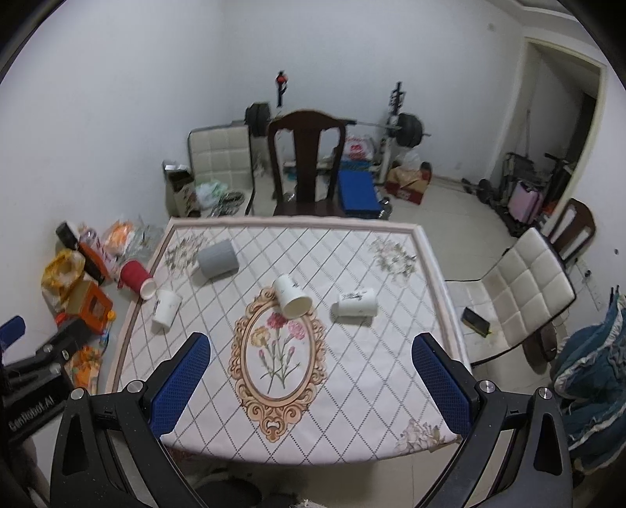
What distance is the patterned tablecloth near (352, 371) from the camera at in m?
0.482 m or so.

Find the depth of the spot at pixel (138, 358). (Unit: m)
It's 0.457 m away.

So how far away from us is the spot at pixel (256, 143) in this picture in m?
I'd say 1.976 m.

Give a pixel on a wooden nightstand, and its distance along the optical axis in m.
There isn't a wooden nightstand in this view.

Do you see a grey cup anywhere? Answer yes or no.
yes

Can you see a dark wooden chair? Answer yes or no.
yes

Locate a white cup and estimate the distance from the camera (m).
(357, 302), 0.530 m

